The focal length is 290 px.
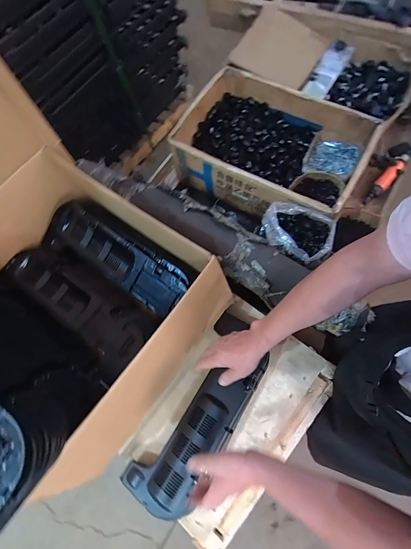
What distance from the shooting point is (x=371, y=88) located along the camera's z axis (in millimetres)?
922

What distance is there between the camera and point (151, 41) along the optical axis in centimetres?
189.2

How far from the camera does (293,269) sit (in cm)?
68.9

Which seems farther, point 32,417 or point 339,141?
point 339,141

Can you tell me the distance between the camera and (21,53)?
1.302 meters

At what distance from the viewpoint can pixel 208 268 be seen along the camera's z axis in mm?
617

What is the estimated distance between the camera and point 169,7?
1.685 metres

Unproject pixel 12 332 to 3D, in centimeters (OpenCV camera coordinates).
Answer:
(-41.7, 12.4, 62.3)

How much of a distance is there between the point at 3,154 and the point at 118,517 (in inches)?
57.50

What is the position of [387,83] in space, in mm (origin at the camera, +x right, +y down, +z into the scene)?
(561, -590, 894)

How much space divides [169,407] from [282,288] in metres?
0.435

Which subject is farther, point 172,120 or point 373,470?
point 172,120

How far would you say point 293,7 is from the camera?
100.3 cm

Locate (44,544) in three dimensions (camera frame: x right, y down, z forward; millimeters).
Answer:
(-683, 1146, 1226)

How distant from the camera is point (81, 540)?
124.1 cm

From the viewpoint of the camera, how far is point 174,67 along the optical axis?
184.5 centimetres

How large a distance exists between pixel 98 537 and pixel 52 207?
54.53 inches

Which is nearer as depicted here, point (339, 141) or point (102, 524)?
point (339, 141)

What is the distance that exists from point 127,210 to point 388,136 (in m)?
0.939

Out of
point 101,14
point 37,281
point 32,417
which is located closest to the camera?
point 32,417

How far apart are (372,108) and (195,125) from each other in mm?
559

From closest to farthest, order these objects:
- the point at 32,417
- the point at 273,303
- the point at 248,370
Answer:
the point at 32,417
the point at 248,370
the point at 273,303

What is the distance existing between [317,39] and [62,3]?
1.003 m
